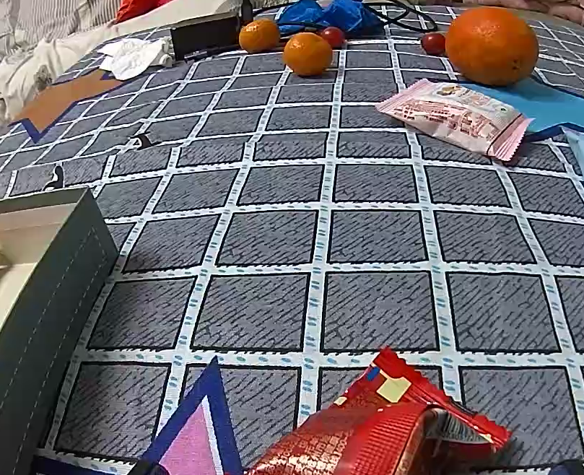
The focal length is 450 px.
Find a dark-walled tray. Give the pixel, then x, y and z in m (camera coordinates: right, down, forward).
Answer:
[29, 367], at (-0.084, 0.035, 0.118)

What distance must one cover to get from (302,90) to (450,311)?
20.6 centimetres

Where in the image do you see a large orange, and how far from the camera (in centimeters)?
(491, 46), 26.4 centimeters

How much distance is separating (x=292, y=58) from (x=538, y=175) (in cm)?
19.5

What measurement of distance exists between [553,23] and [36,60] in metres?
1.36

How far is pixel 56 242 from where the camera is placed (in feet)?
0.45

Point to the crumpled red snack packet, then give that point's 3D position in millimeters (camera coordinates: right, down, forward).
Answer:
[362,472], at (13, 46, 78)

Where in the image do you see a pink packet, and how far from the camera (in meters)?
(455, 118), 0.220 meters

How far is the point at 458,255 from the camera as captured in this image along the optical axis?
0.517ft

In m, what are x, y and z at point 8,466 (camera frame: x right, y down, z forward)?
(-0.087, 0.059, 0.098)

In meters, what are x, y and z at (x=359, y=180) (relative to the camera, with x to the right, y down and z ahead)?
(0.030, -0.026, 0.201)

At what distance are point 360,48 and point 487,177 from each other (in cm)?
23.3

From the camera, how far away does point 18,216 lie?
17.3 cm

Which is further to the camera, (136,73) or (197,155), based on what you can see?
(136,73)

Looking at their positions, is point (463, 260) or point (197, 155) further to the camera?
point (197, 155)

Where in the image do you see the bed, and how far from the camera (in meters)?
(383, 252), 0.163 meters

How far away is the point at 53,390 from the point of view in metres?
0.13

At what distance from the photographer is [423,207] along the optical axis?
0.18 m

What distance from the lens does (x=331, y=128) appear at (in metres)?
0.25

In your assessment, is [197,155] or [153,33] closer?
[197,155]

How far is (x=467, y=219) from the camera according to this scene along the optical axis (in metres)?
0.17

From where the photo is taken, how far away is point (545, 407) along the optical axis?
0.11 meters
